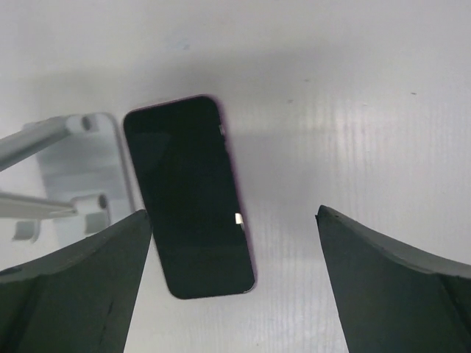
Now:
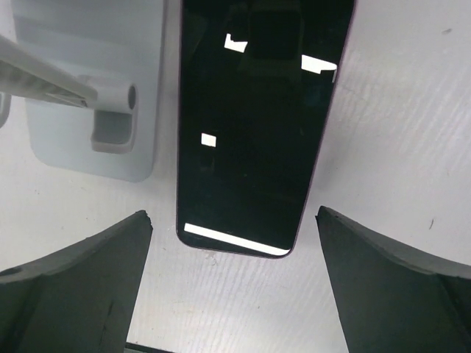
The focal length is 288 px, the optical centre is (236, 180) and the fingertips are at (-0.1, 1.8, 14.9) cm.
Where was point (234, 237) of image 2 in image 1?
[211, 282]
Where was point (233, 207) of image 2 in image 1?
[201, 258]
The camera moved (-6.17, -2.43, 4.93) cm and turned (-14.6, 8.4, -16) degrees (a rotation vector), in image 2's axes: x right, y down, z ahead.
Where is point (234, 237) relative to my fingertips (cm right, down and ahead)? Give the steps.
In image 1: (211, 282)
Lens distortion: small
Corrected for the turn = (211, 282) rotated by (14.6, -8.4, 16) degrees = (154, 191)
Disparity in x = 154 - 234 = -80 px
Pixels from centre = 154 - 236 = -82 px
Depth = (focal length * move right - pixels from centre * move ahead) / disparity = (288 * (-6.17) - (-82) * 4.93) / (-80) = (-1776.96 - (-404.26)) / (-80) = -1372.7 / (-80) = 17.2 cm
Right of the camera = (x - centre x) * depth / focal length = (234 - 236) * 17.2 / 288 = -0.1 cm
Down from the camera = (y - centre y) * depth / focal length = (237 - 180) * 17.2 / 288 = 3.4 cm
Offset = (right, down, depth) - fingertips = (-0.1, 3.4, 17.2) - (-0.1, 1.8, 14.9) = (0.0, 1.6, 2.3) cm
Between the fingers? no
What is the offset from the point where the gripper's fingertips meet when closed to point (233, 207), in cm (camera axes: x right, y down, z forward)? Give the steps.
In image 1: (201, 258)
Lens distortion: small
Corrected for the turn = (201, 258) rotated by (14.6, -8.4, 16) degrees = (149, 166)
Disparity in x = 149 - 233 = -84 px
Pixels from centre = 149 - 236 = -87 px
Depth = (focal length * move right - pixels from centre * move ahead) / disparity = (288 * (-6.17) - (-87) * 4.93) / (-84) = (-1776.96 - (-428.91)) / (-84) = -1348.05 / (-84) = 16.0 cm
Right of the camera = (x - centre x) * depth / focal length = (233 - 236) * 16.0 / 288 = -0.2 cm
Down from the camera = (y - centre y) * depth / focal length = (207 - 180) * 16.0 / 288 = 1.5 cm
Offset = (right, down, depth) - fingertips = (-0.2, 1.5, 16.0) - (-0.1, 1.8, 14.9) = (-0.1, -0.3, 1.1) cm
Between the fingers? maybe
